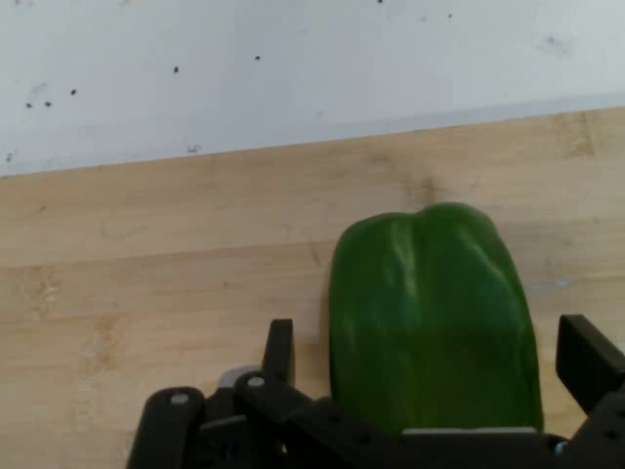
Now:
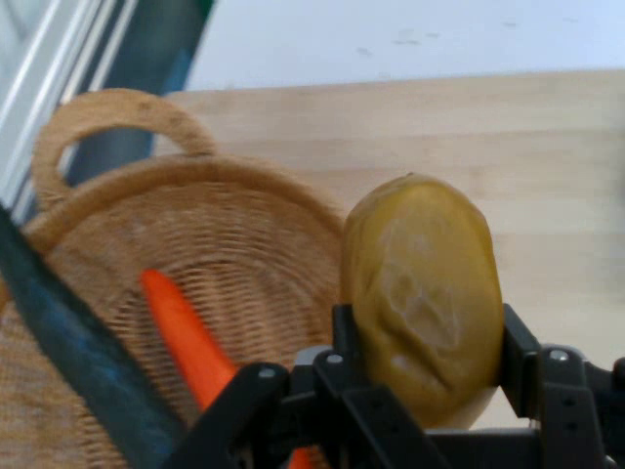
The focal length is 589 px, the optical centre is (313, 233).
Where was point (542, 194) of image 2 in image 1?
[192, 363]
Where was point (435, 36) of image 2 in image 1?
[81, 96]
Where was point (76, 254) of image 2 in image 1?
out of view
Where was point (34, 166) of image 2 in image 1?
out of view
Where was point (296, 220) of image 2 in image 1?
out of view
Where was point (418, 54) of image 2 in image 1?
[57, 124]
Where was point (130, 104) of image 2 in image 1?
out of view
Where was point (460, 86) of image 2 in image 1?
[90, 184]
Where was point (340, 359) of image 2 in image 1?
on the gripper
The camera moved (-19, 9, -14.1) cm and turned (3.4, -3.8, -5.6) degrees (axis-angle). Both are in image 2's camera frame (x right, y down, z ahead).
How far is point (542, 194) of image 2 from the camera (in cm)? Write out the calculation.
Match in image 1: (192, 363)
Lens distortion: small
Without the rotation = (192, 363) rotated by (-3.4, 3.8, 5.6) degrees = (217, 388)
Shift in x = 217 - 542 = -325 px
Pixels from centre = 217 - 313 = -96 px
Depth = (focal length * move right - pixels from centre * move ahead) / shift = (589 * (-19) - (-96) * (-14.1)) / (-325) = (-11191 - 1353.6) / (-325) = -12544.6 / (-325) = 38.6 cm
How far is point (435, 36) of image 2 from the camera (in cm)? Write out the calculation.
Match in image 1: (81, 96)
Lens distortion: small
Without the rotation = (81, 96) rotated by (-3.4, 3.8, 5.6) degrees = (140, 116)
Shift in x = 140 - 435 = -295 px
Pixels from centre = 140 - 313 = -173 px
Depth = (focal length * move right - pixels from centre * move ahead) / shift = (589 * (-19) - (-173) * (-14.1)) / (-295) = (-11191 - 2439.3) / (-295) = -13630.3 / (-295) = 46.2 cm
